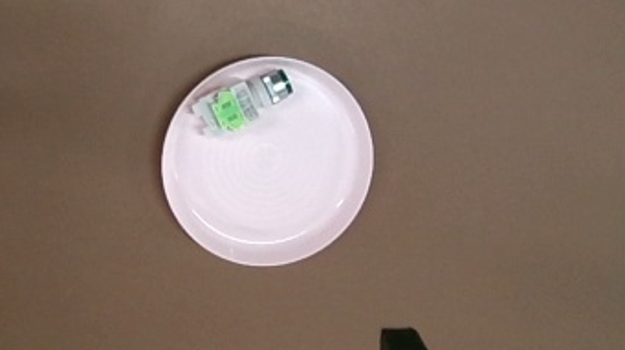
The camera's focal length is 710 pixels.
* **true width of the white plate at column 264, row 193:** 7.2 inches
